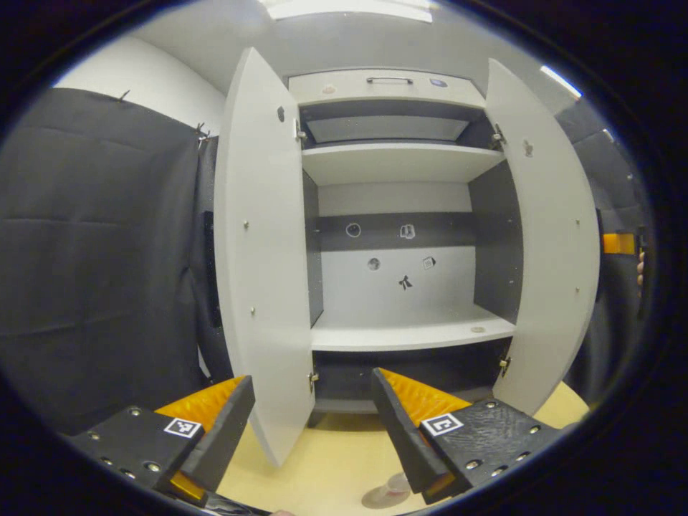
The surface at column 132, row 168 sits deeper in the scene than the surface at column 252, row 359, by 37.2 centimetres.
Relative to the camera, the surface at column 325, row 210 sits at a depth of 72.0 centimetres.
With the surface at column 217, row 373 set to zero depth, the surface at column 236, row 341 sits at -67.3 centimetres.
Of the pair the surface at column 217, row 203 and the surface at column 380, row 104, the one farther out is the surface at column 380, row 104.
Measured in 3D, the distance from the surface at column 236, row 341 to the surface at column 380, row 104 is 61.5 centimetres.
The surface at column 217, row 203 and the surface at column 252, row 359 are 18.8 centimetres apart.
